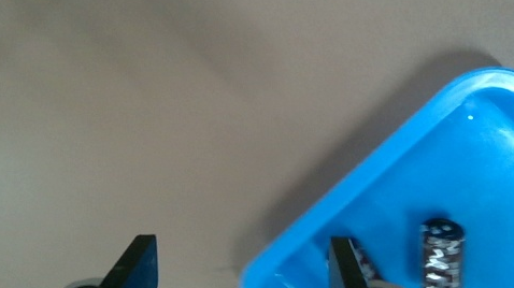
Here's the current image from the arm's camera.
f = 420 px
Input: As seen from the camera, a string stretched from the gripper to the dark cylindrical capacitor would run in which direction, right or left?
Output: Right.
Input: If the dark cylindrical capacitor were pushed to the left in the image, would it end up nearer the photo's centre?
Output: Yes.
